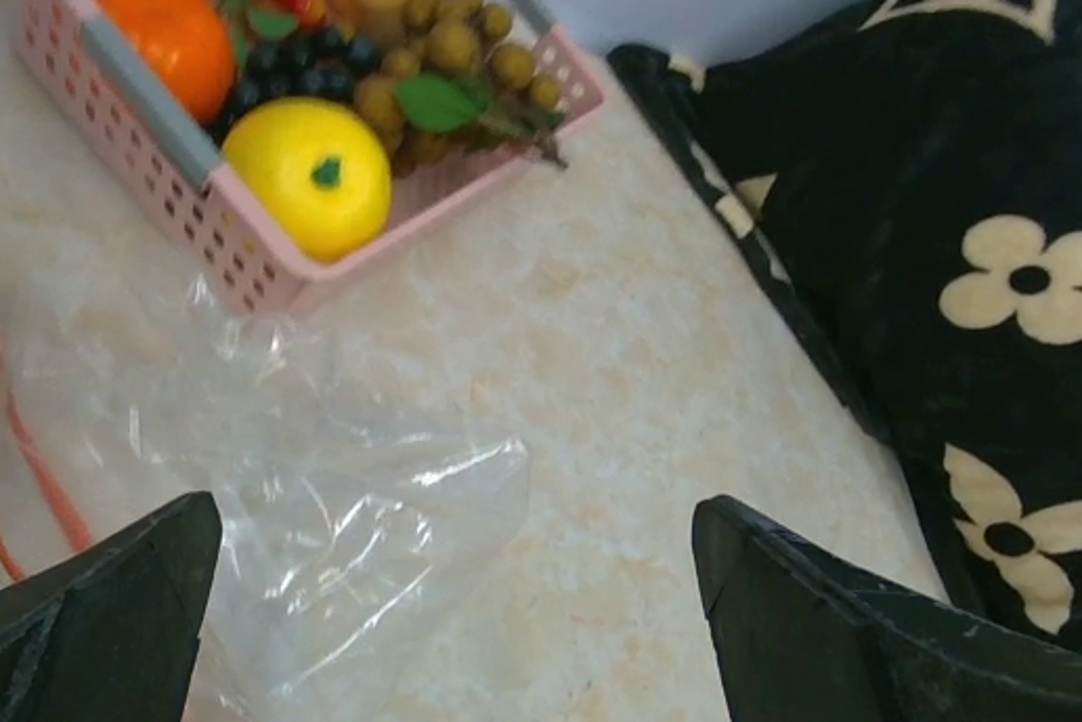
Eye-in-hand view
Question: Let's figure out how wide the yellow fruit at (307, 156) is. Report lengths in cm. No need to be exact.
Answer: 7 cm.

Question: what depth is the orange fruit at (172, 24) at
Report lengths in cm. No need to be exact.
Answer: 38 cm.

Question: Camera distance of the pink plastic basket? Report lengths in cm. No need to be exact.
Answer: 36 cm.

